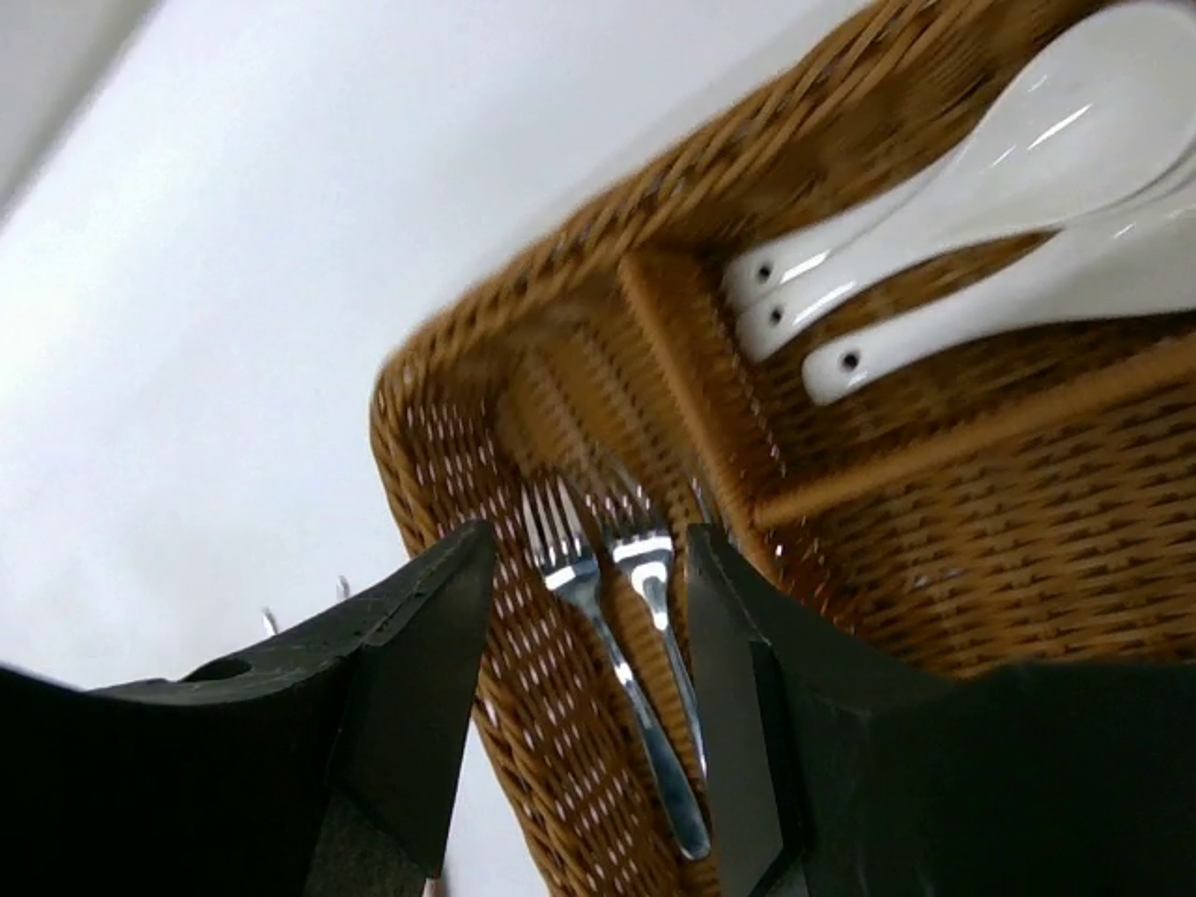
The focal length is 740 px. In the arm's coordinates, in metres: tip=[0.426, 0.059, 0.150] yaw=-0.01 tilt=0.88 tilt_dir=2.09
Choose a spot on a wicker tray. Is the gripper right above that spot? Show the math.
Wicker tray: pixel (985, 509)
Going straight down, the gripper lands at: (727, 480)
Gap right in the image ≈ 0.063 m
Gap up in the image ≈ -0.011 m
Image right, in the arm's axes = (cos(yaw), sin(yaw)) = (cos(-0.01), sin(-0.01)) = (1.000, -0.010)
Image up, in the arm's axes = (-sin(yaw), cos(yaw)) = (0.010, 1.000)
Move = gap right × image right + gap up × image up = 0.063 × (1.000, -0.010) + (-0.011) × (0.010, 1.000) = (0.063, -0.012) m
Target = tip + move = (0.426, 0.059) + (0.063, -0.012) = (0.489, 0.047) m
Length of the move = √(0.063² + (-0.012)²) = 0.064 m
Lined up (within 0.02 m)? 0.064 ≥ 0.02, so no
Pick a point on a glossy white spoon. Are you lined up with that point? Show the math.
Glossy white spoon: pixel (1094, 120)
Going straight down, the gripper lands at: (727, 480)
Gap right in the image ≈ 0.082 m
Gap up in the image ≈ 0.094 m
Image right, in the arm's axes = (cos(yaw), sin(yaw)) = (cos(-0.01), sin(-0.01)) = (1.000, -0.010)
Image up, in the arm's axes = (-sin(yaw), cos(yaw)) = (0.010, 1.000)
Move = gap right × image right + gap up × image up = 0.082 × (1.000, -0.010) + 0.094 × (0.010, 1.000) = (0.083, 0.093) m
Target = tip + move = (0.426, 0.059) + (0.083, 0.093) = (0.509, 0.152) m
Length of the move = √(0.083² + 0.093²) = 0.125 m
Lined up (within 0.02 m)? 0.125 ≥ 0.02, so no
